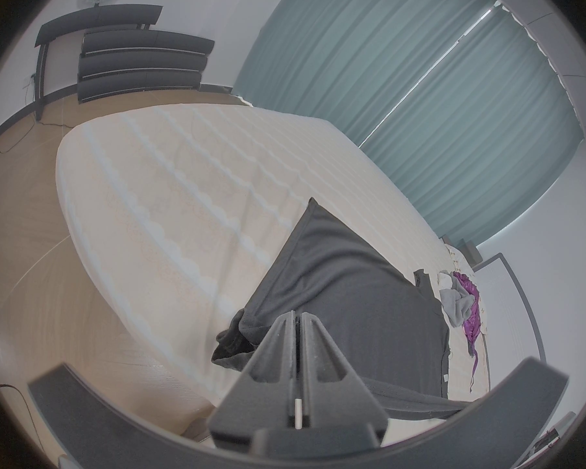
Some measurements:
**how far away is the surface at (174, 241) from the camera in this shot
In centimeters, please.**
16.4 cm

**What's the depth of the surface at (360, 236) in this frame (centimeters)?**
38.3 cm

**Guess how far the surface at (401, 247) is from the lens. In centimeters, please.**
50.3 cm

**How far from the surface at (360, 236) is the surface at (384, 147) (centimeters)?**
140.9 cm

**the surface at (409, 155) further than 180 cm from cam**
No

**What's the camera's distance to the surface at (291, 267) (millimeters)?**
229 mm

